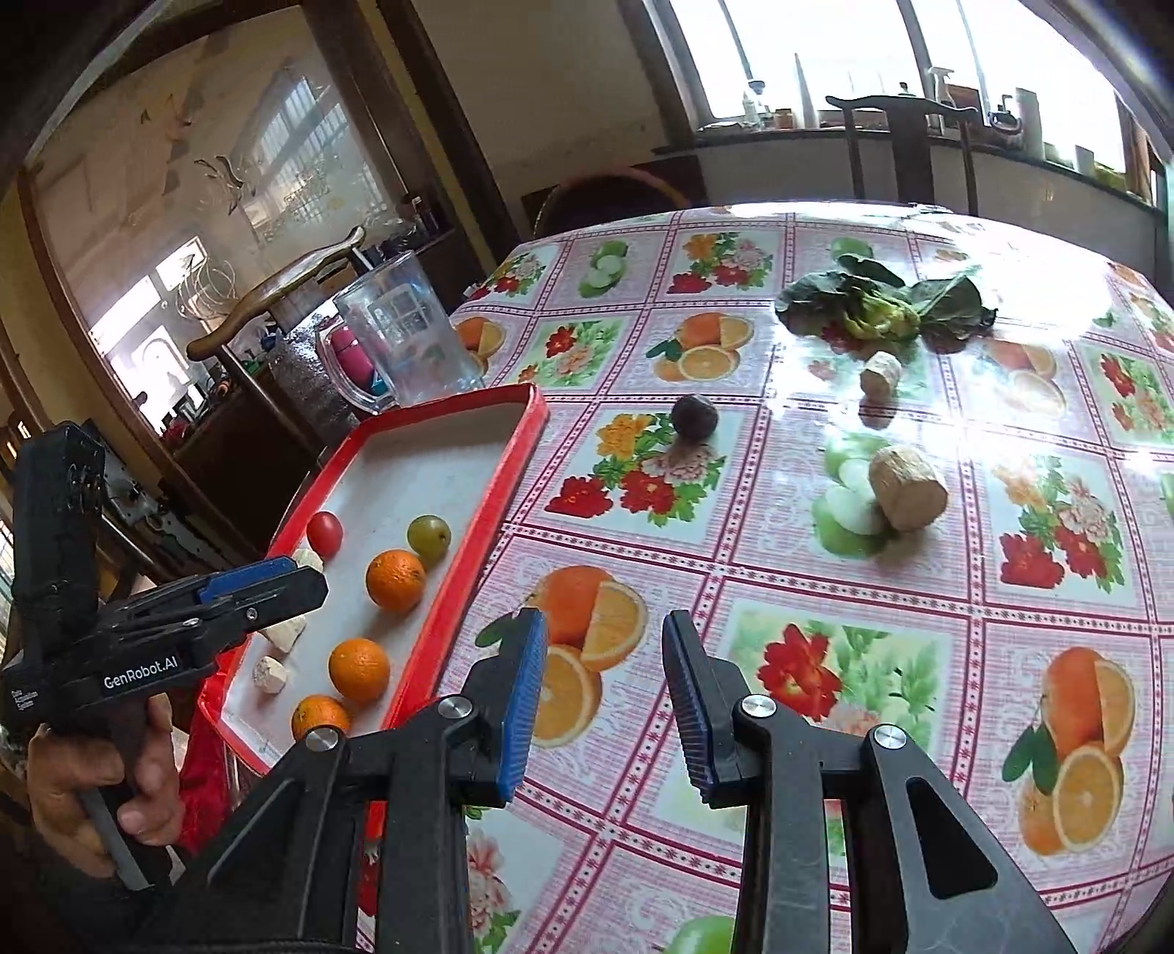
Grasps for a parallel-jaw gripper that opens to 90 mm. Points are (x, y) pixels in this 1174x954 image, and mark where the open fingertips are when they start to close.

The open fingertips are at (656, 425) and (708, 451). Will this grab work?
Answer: No

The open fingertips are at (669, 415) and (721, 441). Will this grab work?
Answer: Yes

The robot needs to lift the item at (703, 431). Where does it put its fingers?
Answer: [[648, 440], [743, 415]]

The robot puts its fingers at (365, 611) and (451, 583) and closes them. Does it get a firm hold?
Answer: Yes

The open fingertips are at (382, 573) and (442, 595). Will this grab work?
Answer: Yes

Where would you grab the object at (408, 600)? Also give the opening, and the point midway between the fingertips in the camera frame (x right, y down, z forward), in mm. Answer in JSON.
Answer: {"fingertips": [[373, 612], [440, 570]], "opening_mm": 51, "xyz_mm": [-112, 51, 244]}

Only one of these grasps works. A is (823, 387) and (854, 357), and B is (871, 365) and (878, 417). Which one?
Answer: B

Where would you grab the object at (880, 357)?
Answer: [[856, 376], [911, 404]]

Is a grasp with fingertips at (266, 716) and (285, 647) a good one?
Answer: No

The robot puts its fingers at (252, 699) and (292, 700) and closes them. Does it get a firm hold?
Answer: No

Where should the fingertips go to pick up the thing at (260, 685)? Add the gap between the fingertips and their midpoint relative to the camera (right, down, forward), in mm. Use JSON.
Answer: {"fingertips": [[260, 695], [293, 666]], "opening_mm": 40, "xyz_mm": [-217, 119, 232]}

